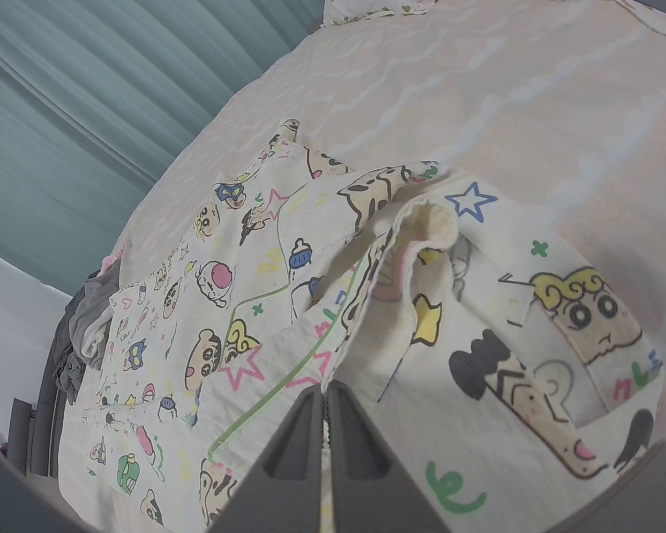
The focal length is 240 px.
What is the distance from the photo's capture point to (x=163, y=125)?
1096 millimetres

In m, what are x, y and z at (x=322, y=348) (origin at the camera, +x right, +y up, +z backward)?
(-0.004, -0.034, -0.100)

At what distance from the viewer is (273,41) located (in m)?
1.000

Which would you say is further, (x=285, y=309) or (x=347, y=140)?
(x=347, y=140)

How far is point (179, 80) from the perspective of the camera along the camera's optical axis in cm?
96.4

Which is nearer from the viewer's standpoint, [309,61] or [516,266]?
[516,266]

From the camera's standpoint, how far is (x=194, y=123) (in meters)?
1.170

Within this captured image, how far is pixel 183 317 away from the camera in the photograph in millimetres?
197

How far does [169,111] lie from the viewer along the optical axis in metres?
1.059

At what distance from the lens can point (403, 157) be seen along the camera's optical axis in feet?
0.531

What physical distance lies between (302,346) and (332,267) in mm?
43

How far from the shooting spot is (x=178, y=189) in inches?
22.44

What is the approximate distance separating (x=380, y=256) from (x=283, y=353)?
2.34 inches

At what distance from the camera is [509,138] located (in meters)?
0.117

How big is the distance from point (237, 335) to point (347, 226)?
93 millimetres

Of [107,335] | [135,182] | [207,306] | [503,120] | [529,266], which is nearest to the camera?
[529,266]

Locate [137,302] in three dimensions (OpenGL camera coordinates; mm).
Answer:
(-333, -63, -338)

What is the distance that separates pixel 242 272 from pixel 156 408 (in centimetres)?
13.3

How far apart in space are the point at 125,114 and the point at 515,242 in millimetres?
1755

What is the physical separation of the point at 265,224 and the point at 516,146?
7.67 inches

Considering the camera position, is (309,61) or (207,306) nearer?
(207,306)

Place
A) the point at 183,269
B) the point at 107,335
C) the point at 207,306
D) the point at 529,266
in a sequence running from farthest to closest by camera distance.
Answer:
the point at 107,335 > the point at 183,269 > the point at 207,306 > the point at 529,266

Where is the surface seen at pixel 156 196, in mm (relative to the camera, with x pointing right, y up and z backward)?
(-725, 287, -831)
